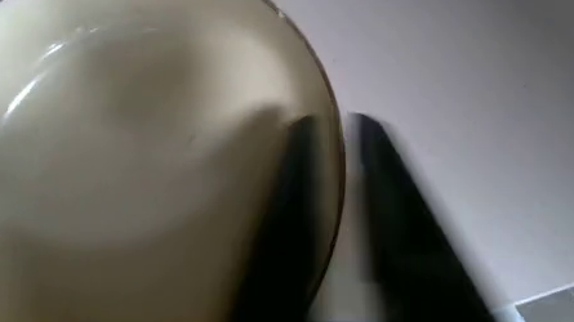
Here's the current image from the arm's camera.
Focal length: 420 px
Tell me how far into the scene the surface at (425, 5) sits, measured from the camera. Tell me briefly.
Approximately 15.9 cm.
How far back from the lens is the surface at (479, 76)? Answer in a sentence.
The depth is 15.0 cm.
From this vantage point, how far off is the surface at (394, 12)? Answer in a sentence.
The camera is 16.0 cm from the surface at (394, 12).
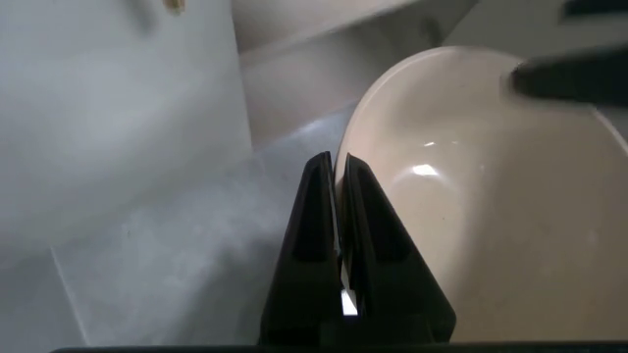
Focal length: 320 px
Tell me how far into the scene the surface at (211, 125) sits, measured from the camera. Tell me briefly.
Approximately 38.6 cm.
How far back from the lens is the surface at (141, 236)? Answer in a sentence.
The depth is 64.1 cm.
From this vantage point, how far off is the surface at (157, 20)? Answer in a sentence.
The camera is 19.9 cm from the surface at (157, 20).
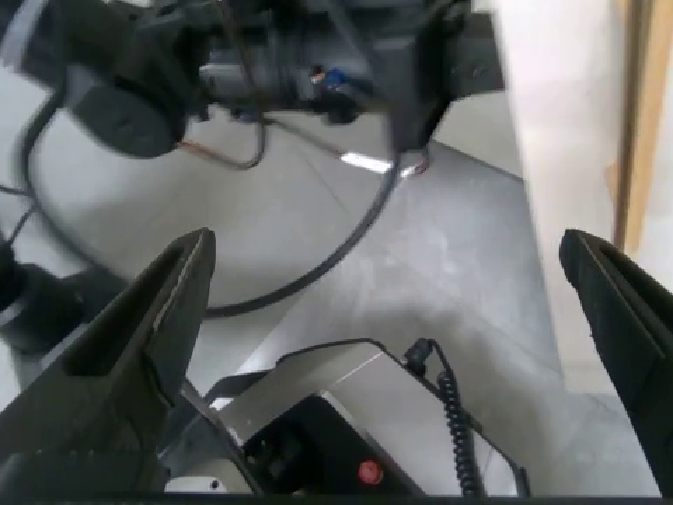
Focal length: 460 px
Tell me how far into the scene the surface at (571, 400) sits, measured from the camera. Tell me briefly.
Approximately 68.9 cm.
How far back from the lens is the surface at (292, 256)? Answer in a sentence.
The depth is 93.5 cm.
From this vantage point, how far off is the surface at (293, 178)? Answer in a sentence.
The camera is 83.7 cm from the surface at (293, 178).
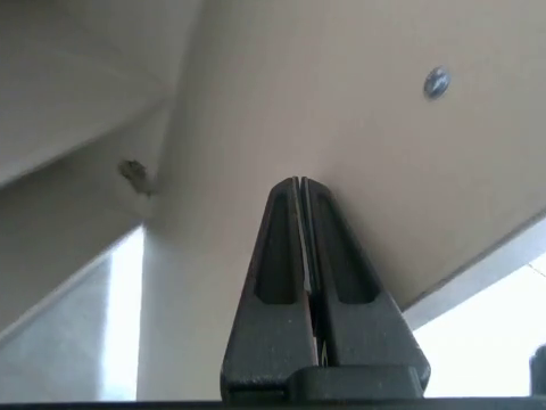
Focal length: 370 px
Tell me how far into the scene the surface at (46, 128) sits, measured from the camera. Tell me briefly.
Approximately 36.7 cm.
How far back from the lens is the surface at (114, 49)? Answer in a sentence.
The depth is 47.3 cm.
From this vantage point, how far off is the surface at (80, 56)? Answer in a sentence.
The camera is 44.9 cm from the surface at (80, 56).
